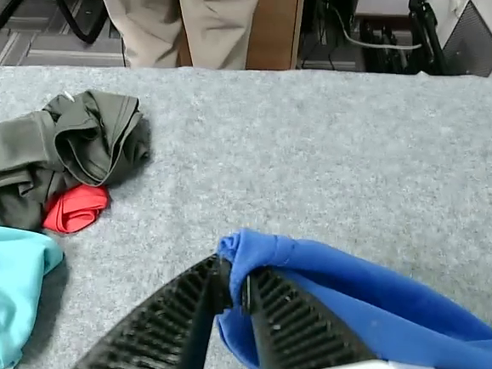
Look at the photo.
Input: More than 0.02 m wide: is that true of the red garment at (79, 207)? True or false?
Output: True.
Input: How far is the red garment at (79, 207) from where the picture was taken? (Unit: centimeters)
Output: 44.9 cm.
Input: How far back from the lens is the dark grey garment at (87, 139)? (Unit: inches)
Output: 17.7 in.
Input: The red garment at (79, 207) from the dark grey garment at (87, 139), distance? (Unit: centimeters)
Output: 7.8 cm.
